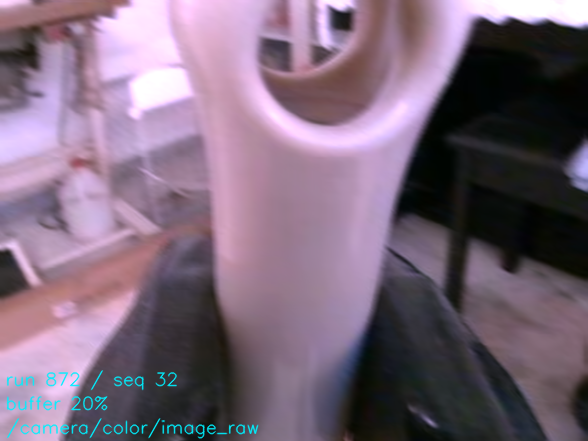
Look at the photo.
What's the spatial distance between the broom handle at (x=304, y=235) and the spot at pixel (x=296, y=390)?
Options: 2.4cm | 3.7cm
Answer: 2.4cm
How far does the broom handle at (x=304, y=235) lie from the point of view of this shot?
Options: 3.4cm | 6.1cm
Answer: 6.1cm
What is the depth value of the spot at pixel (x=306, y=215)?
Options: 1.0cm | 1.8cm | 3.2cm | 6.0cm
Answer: 6.0cm
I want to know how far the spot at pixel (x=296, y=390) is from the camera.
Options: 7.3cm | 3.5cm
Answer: 7.3cm
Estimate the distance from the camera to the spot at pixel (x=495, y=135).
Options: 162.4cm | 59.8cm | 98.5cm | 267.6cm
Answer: 98.5cm
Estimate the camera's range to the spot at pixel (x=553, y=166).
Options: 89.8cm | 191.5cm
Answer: 89.8cm
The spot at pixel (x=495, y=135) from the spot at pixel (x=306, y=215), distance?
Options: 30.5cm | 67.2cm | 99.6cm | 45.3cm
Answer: 99.6cm
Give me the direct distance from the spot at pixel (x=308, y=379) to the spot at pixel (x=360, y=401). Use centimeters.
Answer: 1.2cm
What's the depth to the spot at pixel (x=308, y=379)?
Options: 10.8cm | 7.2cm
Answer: 7.2cm
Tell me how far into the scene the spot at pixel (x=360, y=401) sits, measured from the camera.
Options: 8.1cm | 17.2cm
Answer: 8.1cm
